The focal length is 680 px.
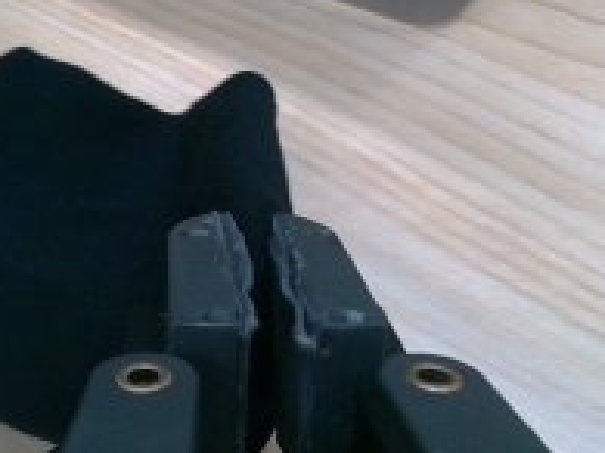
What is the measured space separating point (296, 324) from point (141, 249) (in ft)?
0.18

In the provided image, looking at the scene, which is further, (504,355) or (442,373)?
(504,355)

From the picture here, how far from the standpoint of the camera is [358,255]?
0.499 feet

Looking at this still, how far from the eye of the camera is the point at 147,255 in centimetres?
12.4

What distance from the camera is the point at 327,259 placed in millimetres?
88

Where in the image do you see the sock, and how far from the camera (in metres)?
[4, 249], 0.122 metres

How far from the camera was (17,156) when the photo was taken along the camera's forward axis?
0.14 m

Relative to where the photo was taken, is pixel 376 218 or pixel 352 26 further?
pixel 352 26

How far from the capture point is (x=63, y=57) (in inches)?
7.58

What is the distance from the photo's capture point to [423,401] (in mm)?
68

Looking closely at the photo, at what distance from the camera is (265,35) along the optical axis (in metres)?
0.19

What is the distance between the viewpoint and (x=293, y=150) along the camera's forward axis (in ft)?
0.55

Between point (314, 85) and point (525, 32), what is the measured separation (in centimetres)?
5.6

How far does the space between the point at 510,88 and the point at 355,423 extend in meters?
0.12

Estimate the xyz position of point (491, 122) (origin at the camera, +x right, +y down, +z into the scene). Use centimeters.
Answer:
(4.4, -2.5, 17.1)

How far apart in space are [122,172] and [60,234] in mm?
21

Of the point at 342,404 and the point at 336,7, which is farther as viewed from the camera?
the point at 336,7

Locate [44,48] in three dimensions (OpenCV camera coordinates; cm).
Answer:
(-7.8, -5.4, 19.6)
